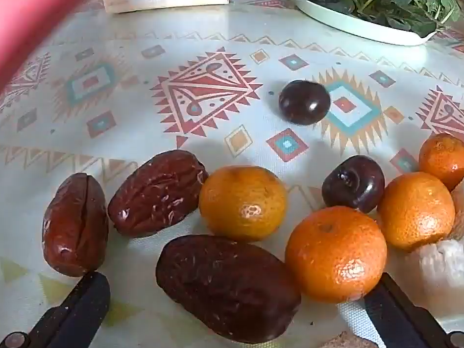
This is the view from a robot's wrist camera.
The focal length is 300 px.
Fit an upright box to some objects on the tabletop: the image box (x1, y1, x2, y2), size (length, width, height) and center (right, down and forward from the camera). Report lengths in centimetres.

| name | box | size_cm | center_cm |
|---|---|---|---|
| brown dried date | [156, 235, 301, 344] | [4.7, 2.8, 2.9] | [-0.2, 4.0, 9.8] |
| brown dried date | [42, 173, 109, 277] | [4.2, 2.5, 2.9] | [-6.0, 2.2, 11.3] |

